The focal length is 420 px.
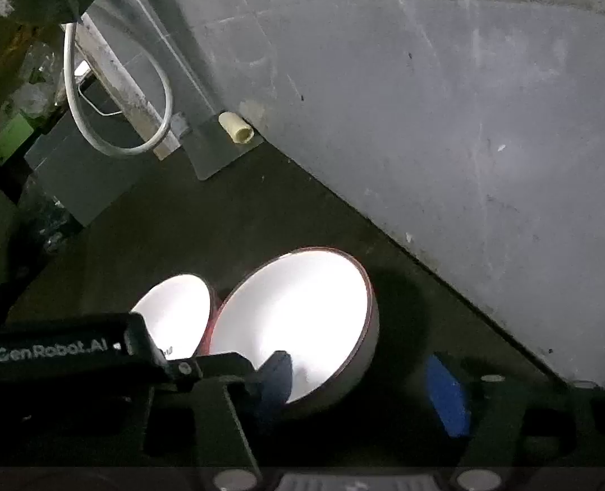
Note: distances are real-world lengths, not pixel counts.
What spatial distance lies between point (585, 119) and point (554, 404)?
5.6 cm

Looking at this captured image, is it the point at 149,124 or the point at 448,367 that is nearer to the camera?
the point at 448,367

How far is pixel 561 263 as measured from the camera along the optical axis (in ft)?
0.291

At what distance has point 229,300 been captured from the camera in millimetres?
183

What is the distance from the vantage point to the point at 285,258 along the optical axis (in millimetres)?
182

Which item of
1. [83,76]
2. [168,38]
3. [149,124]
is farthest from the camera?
[83,76]

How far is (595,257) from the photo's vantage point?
2.91 inches

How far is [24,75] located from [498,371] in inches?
84.05

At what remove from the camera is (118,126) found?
1061mm

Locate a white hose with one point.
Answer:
(166,100)

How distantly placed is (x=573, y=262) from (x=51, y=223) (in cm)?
184.1

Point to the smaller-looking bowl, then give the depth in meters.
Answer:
(173, 314), 0.242 meters

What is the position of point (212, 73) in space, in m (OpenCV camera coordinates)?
(-0.103, -0.189, 0.427)

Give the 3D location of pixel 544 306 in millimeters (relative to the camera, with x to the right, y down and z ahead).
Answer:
(73, 18, 111)

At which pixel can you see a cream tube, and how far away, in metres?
(236, 129), 0.425 metres

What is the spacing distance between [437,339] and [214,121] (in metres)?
0.445

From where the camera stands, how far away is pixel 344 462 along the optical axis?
155 millimetres

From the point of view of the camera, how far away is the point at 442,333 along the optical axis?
0.173m

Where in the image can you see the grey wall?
(521, 123)

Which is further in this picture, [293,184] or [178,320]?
[293,184]

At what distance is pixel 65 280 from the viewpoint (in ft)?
1.514
